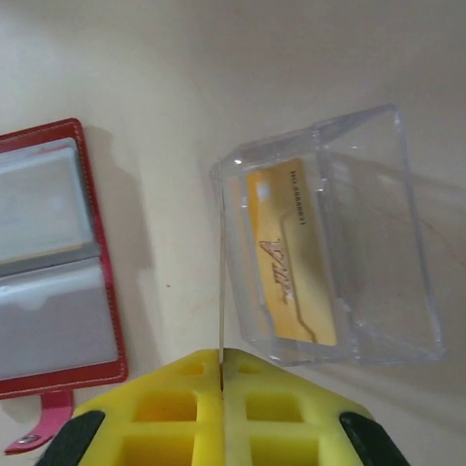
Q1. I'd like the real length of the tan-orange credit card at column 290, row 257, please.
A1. 8 centimeters.

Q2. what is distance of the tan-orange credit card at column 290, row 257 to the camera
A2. 18 centimeters.

